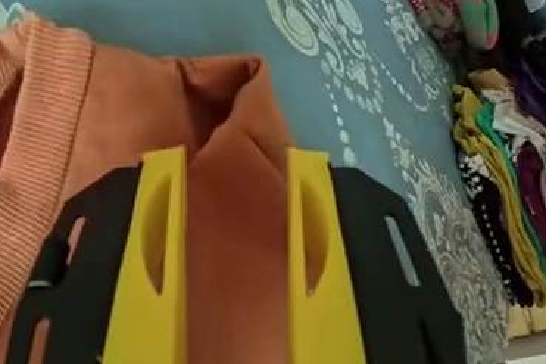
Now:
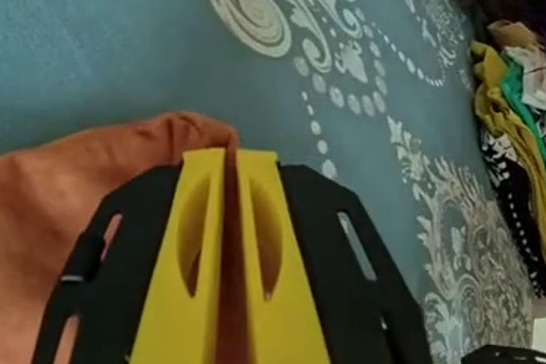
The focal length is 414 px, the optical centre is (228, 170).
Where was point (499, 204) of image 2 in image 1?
[474, 213]
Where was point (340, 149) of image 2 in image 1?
[351, 126]
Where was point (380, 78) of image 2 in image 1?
[378, 90]
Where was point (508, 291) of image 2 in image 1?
[484, 283]
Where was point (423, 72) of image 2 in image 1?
[411, 97]
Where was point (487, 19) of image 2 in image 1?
[467, 70]
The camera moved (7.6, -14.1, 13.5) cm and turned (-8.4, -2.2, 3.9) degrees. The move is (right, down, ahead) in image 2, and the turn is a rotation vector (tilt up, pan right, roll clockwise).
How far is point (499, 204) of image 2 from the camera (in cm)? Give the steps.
In image 1: (474, 213)
Lens distortion: too large to triangulate
Depth by eye ≈ 80.6 cm
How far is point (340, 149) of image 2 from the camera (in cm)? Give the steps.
In image 1: (351, 126)
Lens distortion: small
Without the rotation = (351, 126) rotated by (8.4, 2.2, -3.9) degrees = (367, 53)
Disparity in y = 53 - 149 = -96 px
Pixels from centre = 53 - 170 = -117 px
Depth = (focal length × move down - pixels from centre × move ahead) / disparity = (414 × (-14.1) - (-117) × 13.5) / (-96) = (-5837.4 - (-1579.5)) / (-96) = -4257.9 / (-96) = 44.4 cm
